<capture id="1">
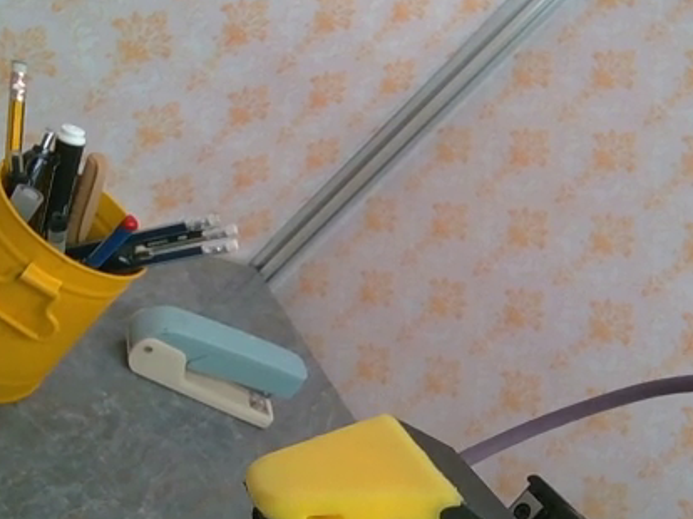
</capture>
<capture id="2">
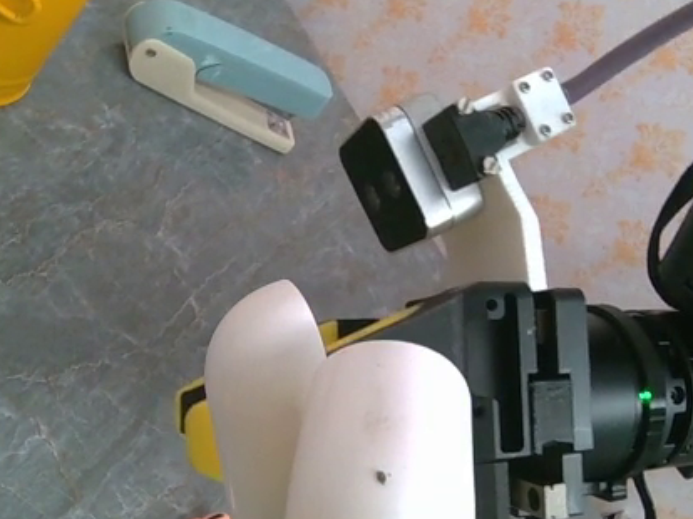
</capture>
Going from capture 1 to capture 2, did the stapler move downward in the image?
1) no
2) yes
1

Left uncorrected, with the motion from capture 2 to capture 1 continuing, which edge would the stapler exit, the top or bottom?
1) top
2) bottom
2

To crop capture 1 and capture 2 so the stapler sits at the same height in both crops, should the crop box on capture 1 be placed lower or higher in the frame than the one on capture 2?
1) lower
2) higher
1

